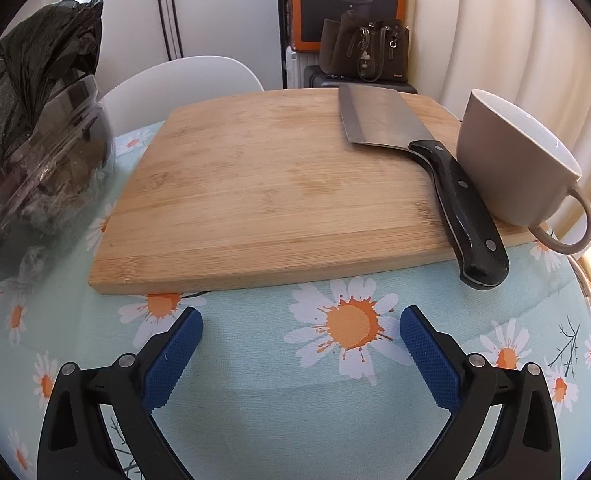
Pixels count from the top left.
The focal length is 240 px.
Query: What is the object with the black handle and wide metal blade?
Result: It is a cleaver-style kitchen knife.
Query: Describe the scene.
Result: A wooden cutting board lies on a table with a light blue daisy-patterned cloth, with a cleaver resting on it and a tilted cup at its right edge. A clear plastic container and a black plastic bag are on the left. Behind the table are a white chair, a dark bag and a pale curtain, and two gripper fingers reach in from the bottom.
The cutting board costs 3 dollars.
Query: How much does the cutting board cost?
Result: The cutting board costs 3 dollars.
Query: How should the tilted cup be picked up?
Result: Grip it gently by its handle or rim and lift it slowly, keeping clear of anything touching it.
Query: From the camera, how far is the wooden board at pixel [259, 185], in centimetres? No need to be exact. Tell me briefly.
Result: About 15 cm.
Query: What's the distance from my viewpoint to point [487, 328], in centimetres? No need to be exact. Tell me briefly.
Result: Looks like 10 cm.
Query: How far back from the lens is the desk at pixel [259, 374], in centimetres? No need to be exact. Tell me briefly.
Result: Approximately 10 cm.
